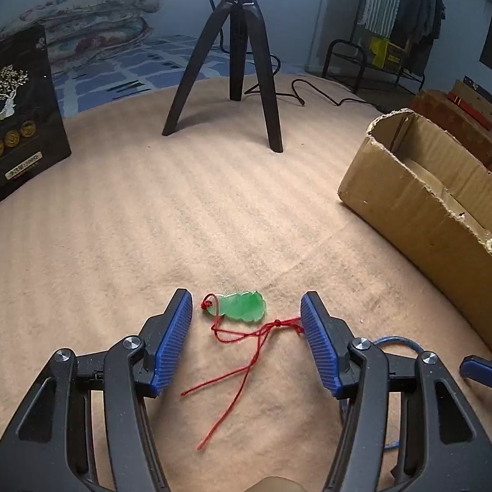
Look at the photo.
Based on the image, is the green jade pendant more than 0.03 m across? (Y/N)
N.
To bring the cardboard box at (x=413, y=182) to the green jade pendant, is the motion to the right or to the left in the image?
Left.
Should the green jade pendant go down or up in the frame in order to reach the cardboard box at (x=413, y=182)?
Up.
